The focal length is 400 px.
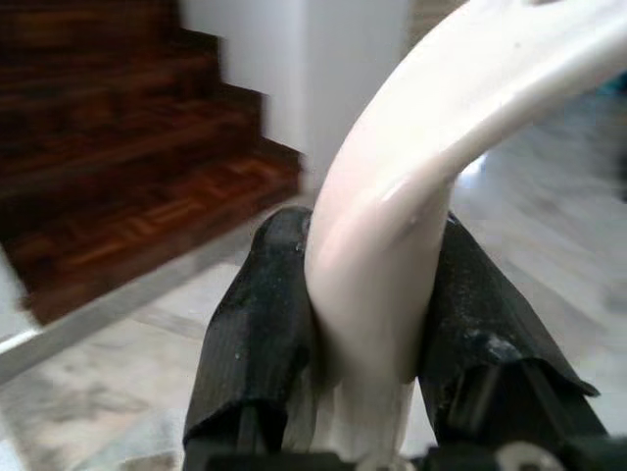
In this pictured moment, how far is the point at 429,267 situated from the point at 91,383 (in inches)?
41.03

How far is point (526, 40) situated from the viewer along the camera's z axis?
6.6cm

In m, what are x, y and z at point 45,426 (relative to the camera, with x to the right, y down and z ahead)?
(-0.560, 0.409, 0.833)

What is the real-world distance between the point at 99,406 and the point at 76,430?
0.181ft

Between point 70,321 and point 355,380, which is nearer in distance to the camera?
point 355,380

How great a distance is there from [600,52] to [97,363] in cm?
108.7

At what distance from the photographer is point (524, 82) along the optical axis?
6.5 centimetres

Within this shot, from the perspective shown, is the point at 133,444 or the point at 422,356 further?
the point at 133,444

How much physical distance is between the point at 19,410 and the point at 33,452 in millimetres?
109

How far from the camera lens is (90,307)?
0.977 metres

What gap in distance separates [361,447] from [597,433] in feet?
0.148

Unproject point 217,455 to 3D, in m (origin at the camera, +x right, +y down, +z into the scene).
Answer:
(-0.018, 0.043, 0.075)

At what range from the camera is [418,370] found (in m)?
0.072

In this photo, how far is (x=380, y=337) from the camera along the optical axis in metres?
0.063

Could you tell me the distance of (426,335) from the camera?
66mm

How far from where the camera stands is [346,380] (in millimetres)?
69

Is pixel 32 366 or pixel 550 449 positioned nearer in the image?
pixel 550 449

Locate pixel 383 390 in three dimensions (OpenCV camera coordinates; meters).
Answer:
(0.013, 0.029, 0.072)

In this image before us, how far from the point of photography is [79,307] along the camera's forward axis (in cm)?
95.1

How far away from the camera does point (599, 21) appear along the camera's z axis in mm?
60

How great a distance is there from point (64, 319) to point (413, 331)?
3.532 ft
